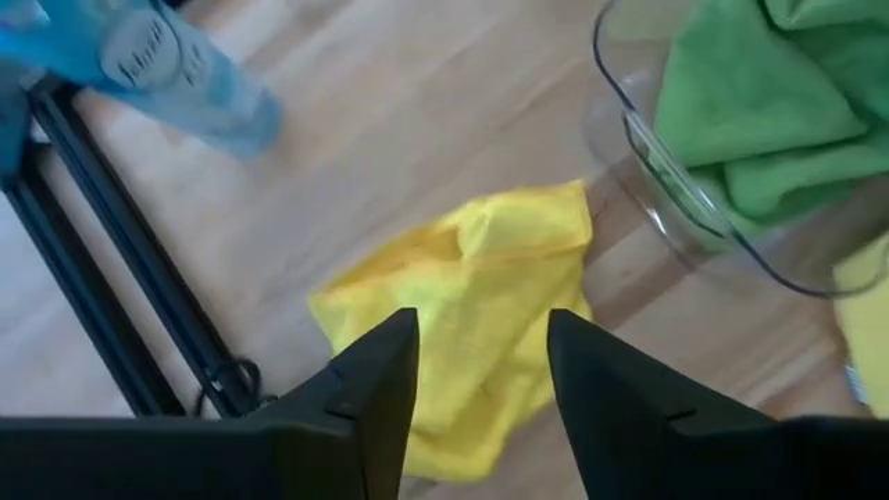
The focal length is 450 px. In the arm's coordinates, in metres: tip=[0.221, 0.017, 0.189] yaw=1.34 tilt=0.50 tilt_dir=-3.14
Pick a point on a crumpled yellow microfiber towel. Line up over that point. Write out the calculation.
Crumpled yellow microfiber towel: pixel (459, 297)
Going straight down, the gripper lands at: (500, 321)
Gap right in the image ≈ -0.023 m
Gap up in the image ≈ 0.014 m
Image right, in the arm's axes = (cos(yaw), sin(yaw)) = (cos(1.34), sin(1.34)) = (0.229, 0.973)
Image up, in the arm's axes = (-sin(yaw), cos(yaw)) = (-0.973, 0.229)
Move = gap right * image right + gap up * image up = -0.023 * (0.229, 0.973) + 0.014 * (-0.973, 0.229) = (-0.019, -0.019) m
Target = tip + move = (0.221, 0.017) + (-0.019, -0.019) = (0.202, -0.002) m
Length of the move = sqrt((-0.019)^2 + (-0.019)^2) = 0.027 m
Lined up before moving (within 0.02 m)? 0.027 >= 0.02, so no
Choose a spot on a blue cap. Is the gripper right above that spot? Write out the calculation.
Blue cap: pixel (168, 63)
Going straight down, the gripper lands at: (500, 321)
Gap right in the image ≈ -0.174 m
Gap up in the image ≈ 0.140 m
Image right, in the arm's axes = (cos(yaw), sin(yaw)) = (cos(1.34), sin(1.34)) = (0.229, 0.973)
Image up, in the arm's axes = (-sin(yaw), cos(yaw)) = (-0.973, 0.229)
Move = gap right * image right + gap up * image up = -0.174 * (0.229, 0.973) + 0.140 * (-0.973, 0.229) = (-0.176, -0.137) m
Target = tip + move = (0.221, 0.017) + (-0.176, -0.137) = (0.045, -0.120) m
Length of the move = sqrt((-0.176)^2 + (-0.137)^2) = 0.223 m
Lined up (within 0.02 m)? 0.223 >= 0.02, so no
